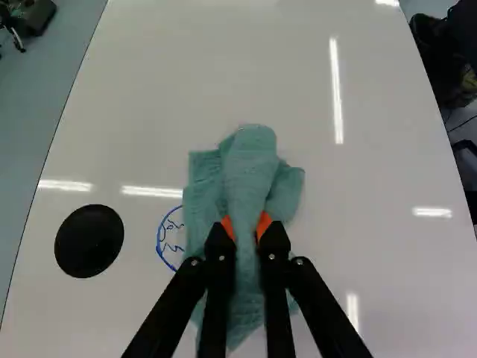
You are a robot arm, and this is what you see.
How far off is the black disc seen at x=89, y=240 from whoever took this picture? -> 21.7 cm.
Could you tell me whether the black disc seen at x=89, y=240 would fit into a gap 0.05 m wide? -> No.
